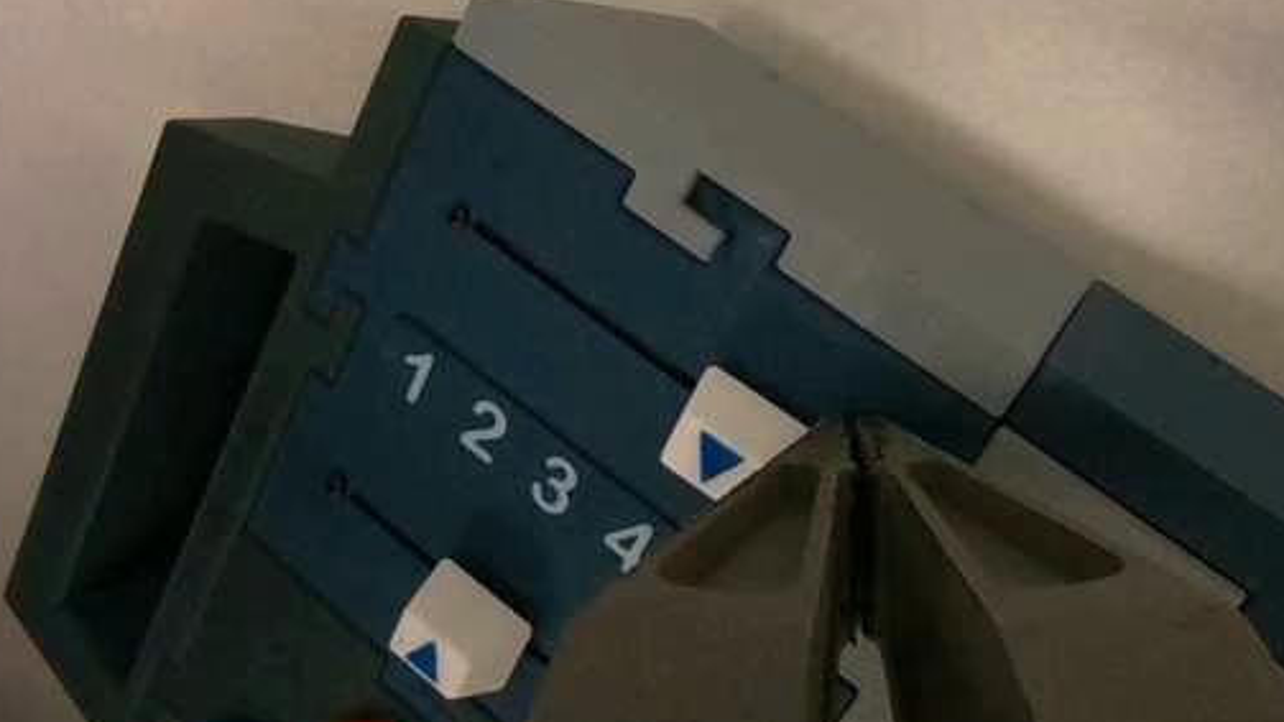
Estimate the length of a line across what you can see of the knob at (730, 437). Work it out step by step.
Actual size: about 1.6 cm
Edges: (695, 488), (759, 396)
Size in the image = sqrt((759 - 695)^2 + (488 - 396)^2) = 112 px
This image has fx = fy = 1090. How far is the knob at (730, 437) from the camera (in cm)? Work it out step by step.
Distance = focal length * actual size / size in the image = 1090 * 1.6 / 112 = 15.6 cm
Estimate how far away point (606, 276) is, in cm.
16.0
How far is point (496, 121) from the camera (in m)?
0.163
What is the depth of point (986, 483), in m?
0.110
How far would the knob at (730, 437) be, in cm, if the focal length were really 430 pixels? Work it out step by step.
Distance = focal length * actual size / size in the image = 430 * 1.6 / 112 = 6.1 cm
